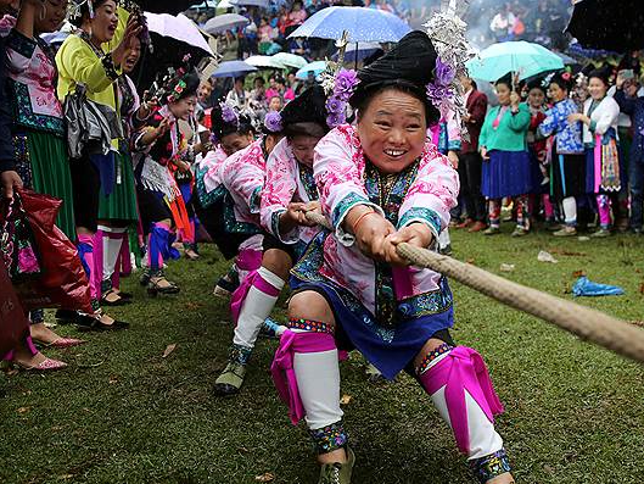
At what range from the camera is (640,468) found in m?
2.65

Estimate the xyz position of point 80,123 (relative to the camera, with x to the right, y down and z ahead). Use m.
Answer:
(-1.40, -0.69, 4.38)

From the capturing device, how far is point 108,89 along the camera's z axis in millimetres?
4927

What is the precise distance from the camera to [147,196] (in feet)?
19.6

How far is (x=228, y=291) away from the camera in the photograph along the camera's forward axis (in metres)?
5.92

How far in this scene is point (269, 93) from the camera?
1579cm

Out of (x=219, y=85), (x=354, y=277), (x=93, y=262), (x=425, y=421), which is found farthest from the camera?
(x=219, y=85)

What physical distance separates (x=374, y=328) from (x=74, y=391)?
6.37 ft

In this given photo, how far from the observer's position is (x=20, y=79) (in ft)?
13.3

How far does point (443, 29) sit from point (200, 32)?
5995 millimetres

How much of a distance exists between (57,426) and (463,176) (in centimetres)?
865

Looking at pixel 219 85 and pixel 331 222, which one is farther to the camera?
pixel 219 85

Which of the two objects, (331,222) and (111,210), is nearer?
(331,222)

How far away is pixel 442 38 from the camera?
9.54 ft

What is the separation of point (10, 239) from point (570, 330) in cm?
300

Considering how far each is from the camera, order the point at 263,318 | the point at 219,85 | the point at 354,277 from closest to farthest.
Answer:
the point at 354,277 → the point at 263,318 → the point at 219,85

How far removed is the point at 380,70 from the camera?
282 centimetres

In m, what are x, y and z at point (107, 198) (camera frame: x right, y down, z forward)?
(-1.50, -0.31, 5.29)

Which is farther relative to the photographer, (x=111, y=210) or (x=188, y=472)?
(x=111, y=210)

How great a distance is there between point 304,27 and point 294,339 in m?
7.76

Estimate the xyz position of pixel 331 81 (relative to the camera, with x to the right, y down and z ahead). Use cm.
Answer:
(5, -84, 382)

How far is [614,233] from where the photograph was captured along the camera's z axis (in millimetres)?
9233

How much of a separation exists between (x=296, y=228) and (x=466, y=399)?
1542 millimetres
